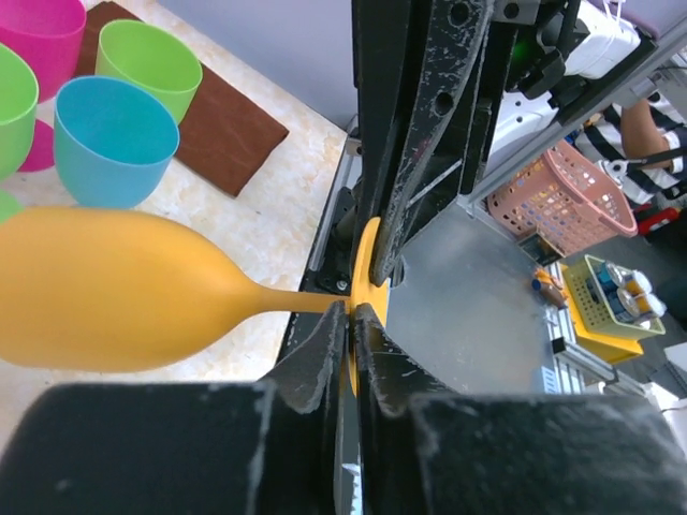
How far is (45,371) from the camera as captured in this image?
341 mm

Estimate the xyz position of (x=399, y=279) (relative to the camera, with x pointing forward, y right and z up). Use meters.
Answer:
(0.630, 0.076, -0.032)

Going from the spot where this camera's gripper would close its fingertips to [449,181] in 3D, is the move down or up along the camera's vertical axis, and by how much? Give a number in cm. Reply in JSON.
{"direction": "up", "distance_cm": 5.8}

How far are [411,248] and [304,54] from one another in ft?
1.263

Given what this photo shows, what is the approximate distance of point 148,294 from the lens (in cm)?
15.4

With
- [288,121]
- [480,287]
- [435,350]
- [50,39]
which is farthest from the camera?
[480,287]

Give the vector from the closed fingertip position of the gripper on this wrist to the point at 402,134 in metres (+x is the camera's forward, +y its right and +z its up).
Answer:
(0.022, 0.021, 0.070)

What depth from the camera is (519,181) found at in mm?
855

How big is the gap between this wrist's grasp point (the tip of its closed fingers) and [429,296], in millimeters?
526

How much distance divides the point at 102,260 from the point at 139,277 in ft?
0.046

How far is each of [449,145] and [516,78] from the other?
12.8 centimetres

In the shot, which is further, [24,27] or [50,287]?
[24,27]

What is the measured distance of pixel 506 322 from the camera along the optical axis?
0.741m

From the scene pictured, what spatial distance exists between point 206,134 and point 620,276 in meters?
1.141

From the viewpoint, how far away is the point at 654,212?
4345 millimetres

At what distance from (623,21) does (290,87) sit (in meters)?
0.533

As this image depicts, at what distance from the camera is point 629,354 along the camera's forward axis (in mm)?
1265

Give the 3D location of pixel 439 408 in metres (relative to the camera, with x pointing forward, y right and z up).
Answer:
(0.038, 0.008, -0.014)

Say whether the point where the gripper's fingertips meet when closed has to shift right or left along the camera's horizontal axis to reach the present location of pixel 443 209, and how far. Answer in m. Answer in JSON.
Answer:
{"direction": "right", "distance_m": 0.049}

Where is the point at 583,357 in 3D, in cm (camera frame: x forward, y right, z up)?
(78.8, 44.5, -18.9)

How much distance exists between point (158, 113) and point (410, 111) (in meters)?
0.249

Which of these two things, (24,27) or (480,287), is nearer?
(24,27)

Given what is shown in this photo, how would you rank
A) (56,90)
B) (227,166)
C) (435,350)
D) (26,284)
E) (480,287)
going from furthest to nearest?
(480,287) → (435,350) → (227,166) → (56,90) → (26,284)

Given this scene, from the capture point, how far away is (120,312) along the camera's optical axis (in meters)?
0.152

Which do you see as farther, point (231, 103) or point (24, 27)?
point (231, 103)

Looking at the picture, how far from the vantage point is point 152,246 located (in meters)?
0.158

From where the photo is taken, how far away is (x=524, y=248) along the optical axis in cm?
91.0
